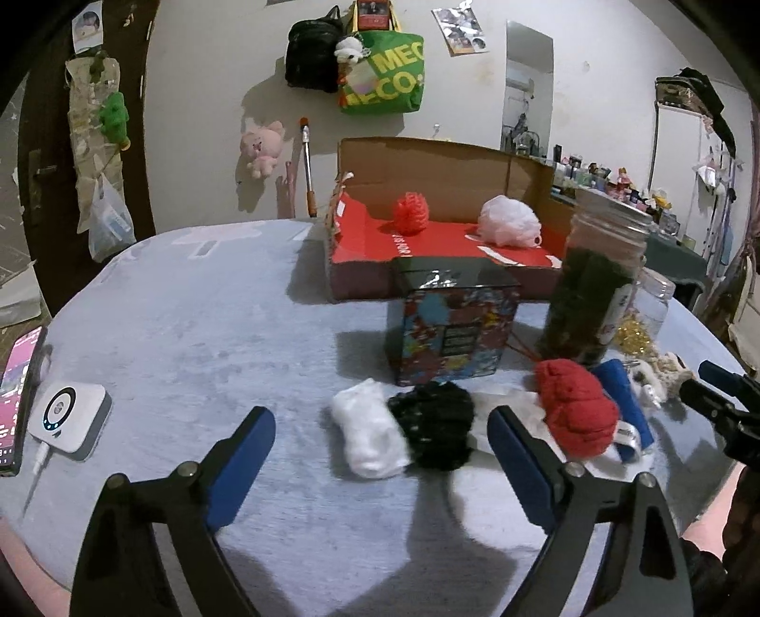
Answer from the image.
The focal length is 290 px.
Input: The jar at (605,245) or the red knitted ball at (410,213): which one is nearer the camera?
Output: the jar
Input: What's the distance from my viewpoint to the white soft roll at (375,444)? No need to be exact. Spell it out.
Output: twelve centimetres
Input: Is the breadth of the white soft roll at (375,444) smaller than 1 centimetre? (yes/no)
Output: no
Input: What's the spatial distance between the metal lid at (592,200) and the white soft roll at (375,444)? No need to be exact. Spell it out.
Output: eighteen centimetres
